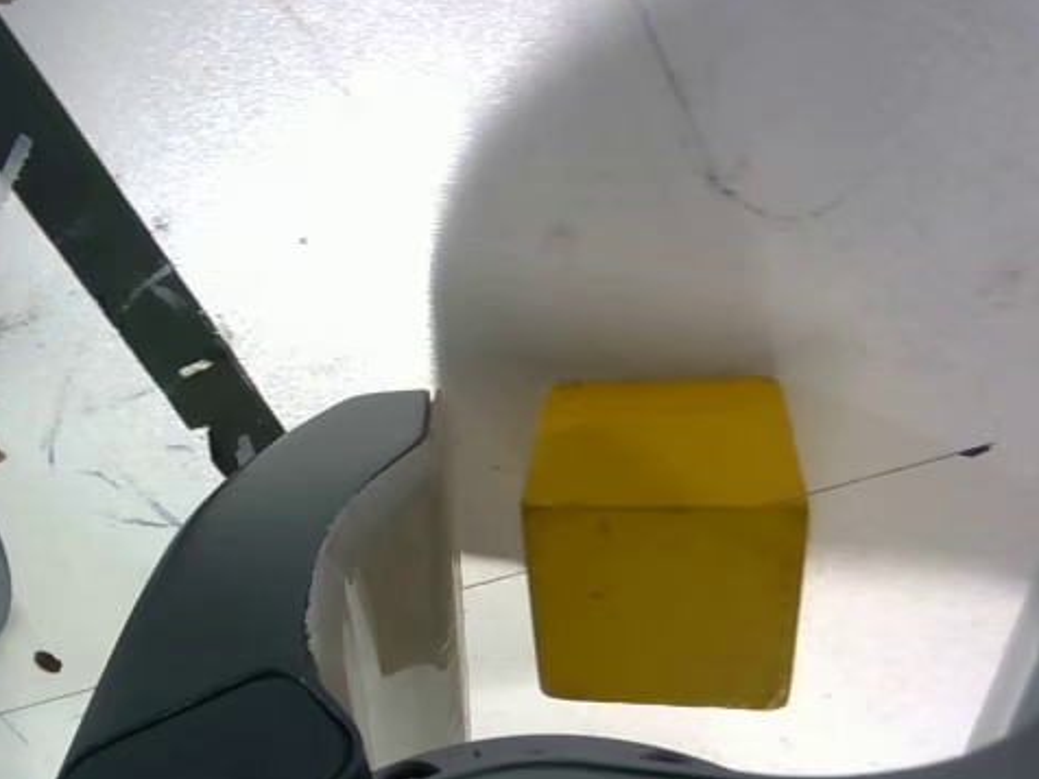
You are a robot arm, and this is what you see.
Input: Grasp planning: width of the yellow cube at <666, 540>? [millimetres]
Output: 40 mm.
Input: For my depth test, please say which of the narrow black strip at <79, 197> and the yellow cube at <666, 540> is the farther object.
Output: The narrow black strip.
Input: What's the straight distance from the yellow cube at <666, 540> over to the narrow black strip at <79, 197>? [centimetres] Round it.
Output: 12 cm.
